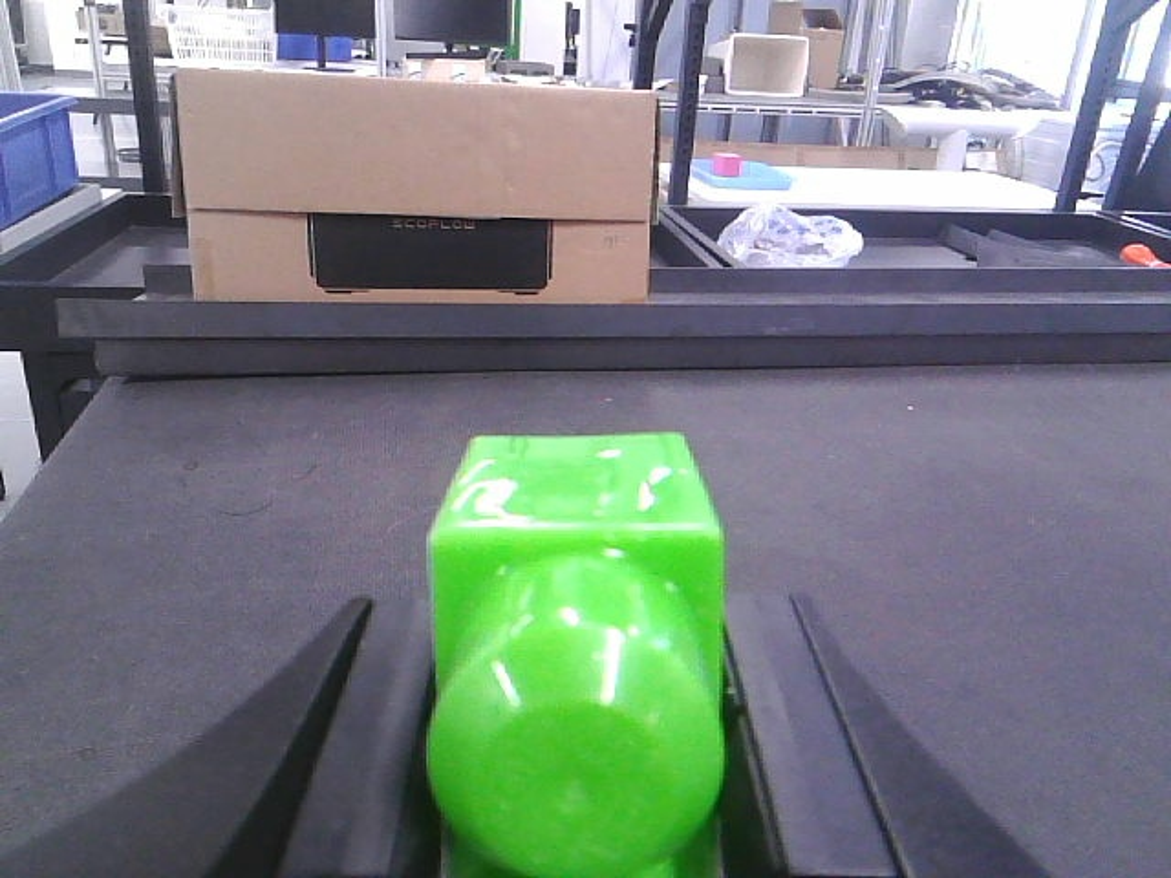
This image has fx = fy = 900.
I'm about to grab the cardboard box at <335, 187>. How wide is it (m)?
0.205m
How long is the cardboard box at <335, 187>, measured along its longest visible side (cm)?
44.7cm
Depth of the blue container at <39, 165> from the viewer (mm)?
1489mm
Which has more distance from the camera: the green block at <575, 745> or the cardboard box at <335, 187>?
the cardboard box
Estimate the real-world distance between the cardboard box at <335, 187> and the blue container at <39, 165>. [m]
0.920m
